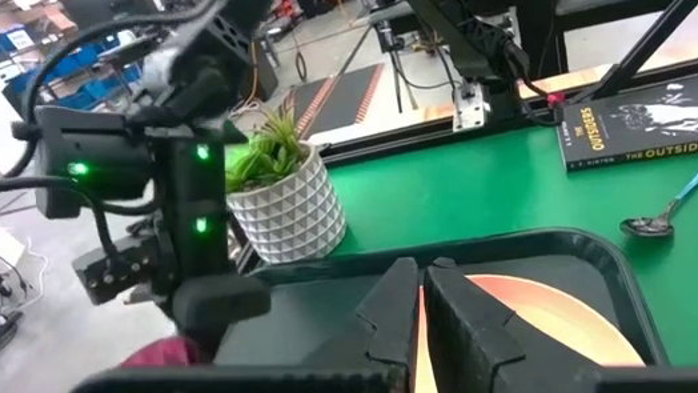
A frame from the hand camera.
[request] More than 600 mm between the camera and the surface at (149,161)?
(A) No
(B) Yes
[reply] A
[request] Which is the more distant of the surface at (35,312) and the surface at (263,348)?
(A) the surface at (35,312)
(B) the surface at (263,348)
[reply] A
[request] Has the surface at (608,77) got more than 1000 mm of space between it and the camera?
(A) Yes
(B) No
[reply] B
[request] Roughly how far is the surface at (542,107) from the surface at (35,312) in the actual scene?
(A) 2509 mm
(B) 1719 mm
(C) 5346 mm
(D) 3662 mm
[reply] D
